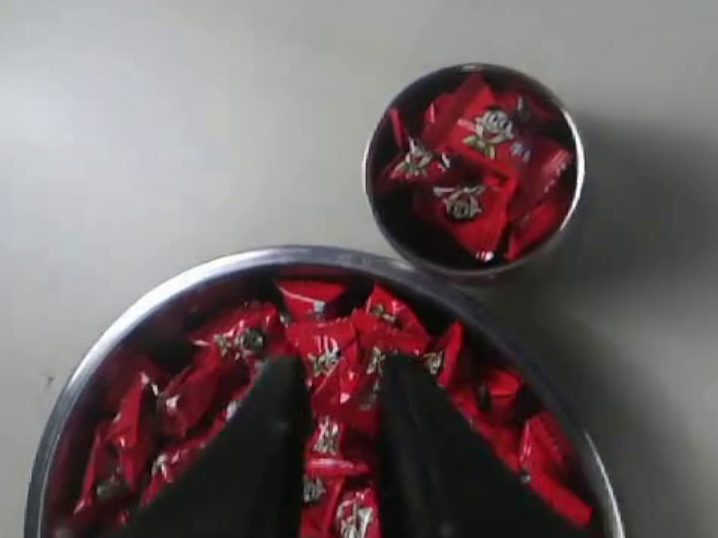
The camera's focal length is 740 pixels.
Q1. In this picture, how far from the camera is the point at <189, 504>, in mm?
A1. That's 77 millimetres.

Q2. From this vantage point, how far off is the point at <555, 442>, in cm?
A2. 26.9 centimetres, roughly.

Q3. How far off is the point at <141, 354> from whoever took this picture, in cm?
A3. The depth is 31.3 centimetres.

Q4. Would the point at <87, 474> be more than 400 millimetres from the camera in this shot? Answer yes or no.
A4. no

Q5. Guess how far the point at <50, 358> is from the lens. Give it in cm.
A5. It's roughly 35.2 centimetres from the lens.

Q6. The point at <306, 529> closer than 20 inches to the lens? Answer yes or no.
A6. yes

